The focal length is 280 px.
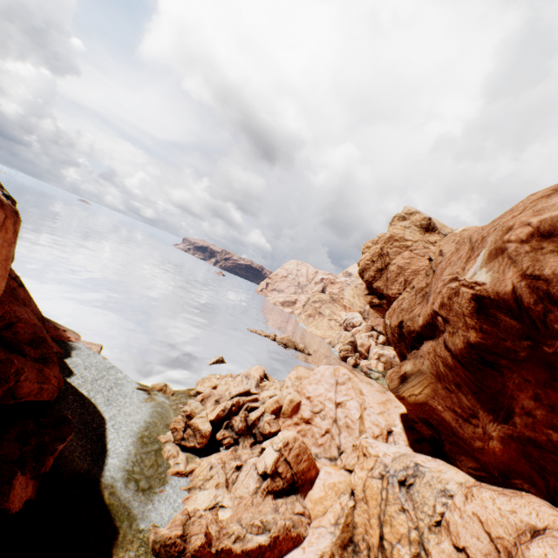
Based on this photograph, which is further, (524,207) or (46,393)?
(46,393)

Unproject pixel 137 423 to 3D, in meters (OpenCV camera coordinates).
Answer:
(-11.43, 11.64, 22.52)

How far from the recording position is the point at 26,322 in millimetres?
21938

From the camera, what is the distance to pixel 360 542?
15.8 m

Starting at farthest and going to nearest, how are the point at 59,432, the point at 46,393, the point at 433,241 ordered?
the point at 433,241 → the point at 46,393 → the point at 59,432

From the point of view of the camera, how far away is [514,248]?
11.3 m

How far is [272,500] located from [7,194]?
119ft

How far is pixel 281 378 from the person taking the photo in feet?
157

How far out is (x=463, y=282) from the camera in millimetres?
13031

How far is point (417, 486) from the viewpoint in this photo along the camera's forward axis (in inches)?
584

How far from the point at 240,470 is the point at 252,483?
2467 mm

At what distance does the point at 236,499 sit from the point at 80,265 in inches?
2558

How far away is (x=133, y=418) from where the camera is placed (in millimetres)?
22891

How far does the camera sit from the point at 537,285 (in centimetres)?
1051

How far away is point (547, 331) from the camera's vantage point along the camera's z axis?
10484mm

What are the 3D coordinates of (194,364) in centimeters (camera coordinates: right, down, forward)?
(-1186, 1211, 3934)

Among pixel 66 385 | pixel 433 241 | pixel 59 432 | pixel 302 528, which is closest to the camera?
pixel 59 432

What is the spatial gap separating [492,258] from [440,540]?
42.7 ft

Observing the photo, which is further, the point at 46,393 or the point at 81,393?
the point at 81,393

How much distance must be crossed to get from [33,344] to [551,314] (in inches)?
1184

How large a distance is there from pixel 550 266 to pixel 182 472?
79.1 feet

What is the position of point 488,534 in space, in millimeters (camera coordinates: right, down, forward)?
(8678, 10555, 11547)

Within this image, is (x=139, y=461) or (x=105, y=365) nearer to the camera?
(x=139, y=461)
